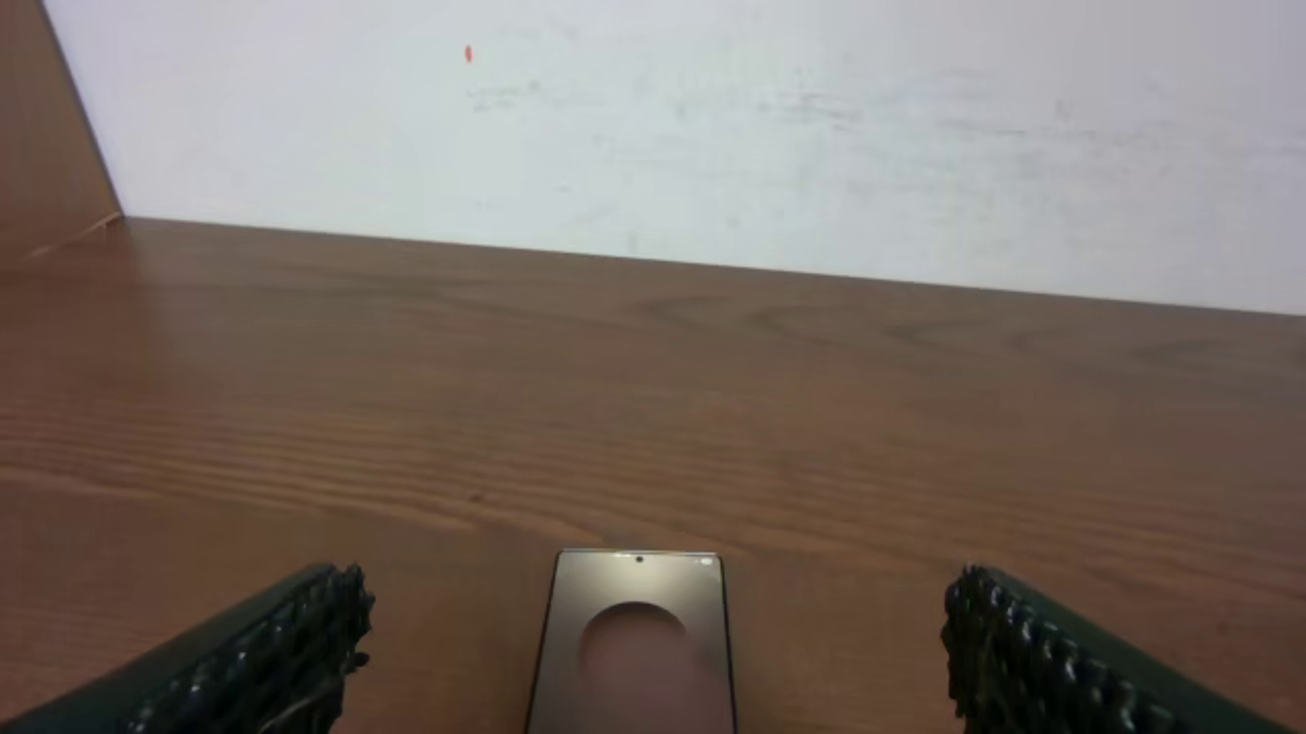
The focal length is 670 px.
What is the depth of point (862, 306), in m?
0.555
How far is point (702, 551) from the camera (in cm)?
32.0
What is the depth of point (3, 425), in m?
0.365
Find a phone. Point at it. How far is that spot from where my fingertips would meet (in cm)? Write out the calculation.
Where the fingertips would meet: at (651, 602), depth ≈ 9.5 cm
Phone: at (633, 669), depth ≈ 26.4 cm
Ahead = object depth - fingertip depth = 26.4 - 9.5 = 16.9 cm
Right of the fingertips ≈ -0.9 cm
Down from the fingertips ≈ 8.7 cm
Total distance = sqrt(ahead^2 + right^2 + down^2) = sqrt(16.9^2 + (-0.9)^2 + 8.7^2) = 19.0 cm
